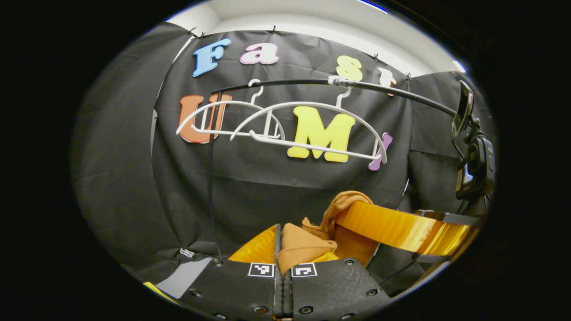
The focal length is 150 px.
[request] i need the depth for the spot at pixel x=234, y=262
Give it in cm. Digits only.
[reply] 6.4
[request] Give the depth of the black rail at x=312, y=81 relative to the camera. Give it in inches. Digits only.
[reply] 10.1
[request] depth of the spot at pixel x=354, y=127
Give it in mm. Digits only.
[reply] 703
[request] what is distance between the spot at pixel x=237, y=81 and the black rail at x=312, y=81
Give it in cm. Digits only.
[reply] 55.7
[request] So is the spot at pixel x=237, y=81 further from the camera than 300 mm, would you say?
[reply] yes
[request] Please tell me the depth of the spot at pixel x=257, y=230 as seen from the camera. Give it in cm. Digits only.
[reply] 74.6
